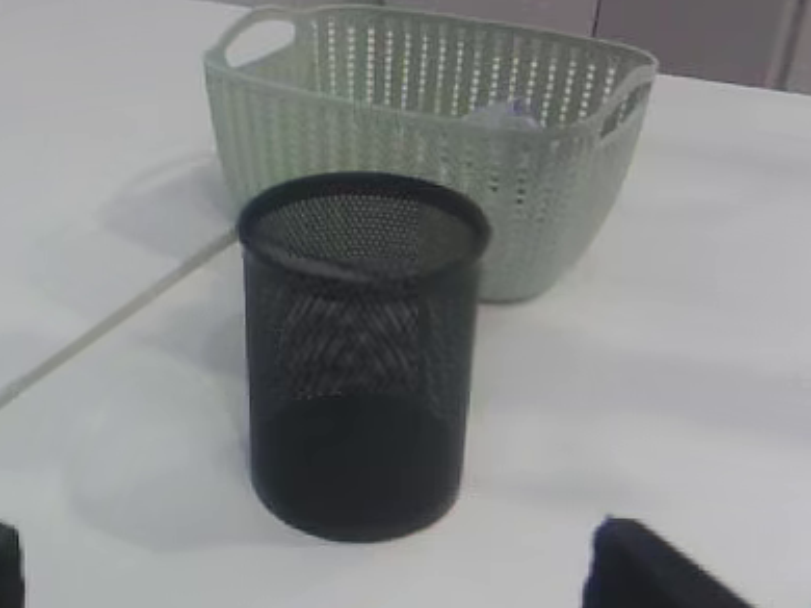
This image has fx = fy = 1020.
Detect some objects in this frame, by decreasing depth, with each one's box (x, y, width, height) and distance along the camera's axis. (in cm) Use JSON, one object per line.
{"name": "light green plastic basket", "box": [206, 6, 451, 296], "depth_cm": 42.8}
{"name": "black mesh pen holder", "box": [239, 173, 250, 368], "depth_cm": 30.1}

